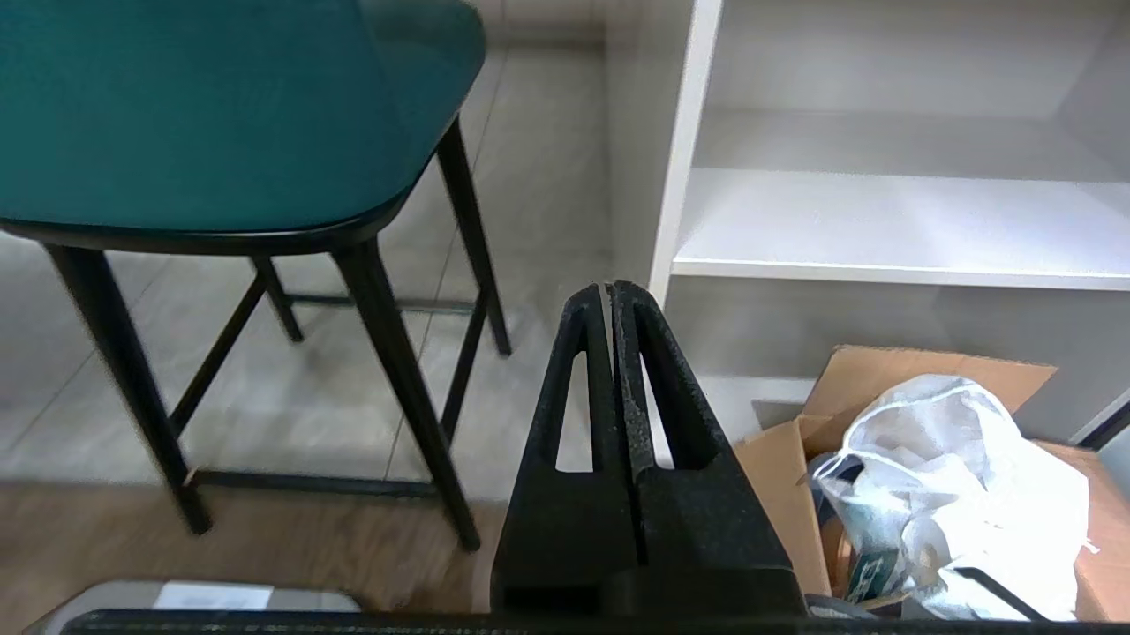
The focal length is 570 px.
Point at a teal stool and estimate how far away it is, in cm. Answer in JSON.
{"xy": [225, 126], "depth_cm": 34.3}
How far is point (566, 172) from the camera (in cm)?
149.8
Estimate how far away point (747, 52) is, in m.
0.712
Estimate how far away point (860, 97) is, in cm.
74.4
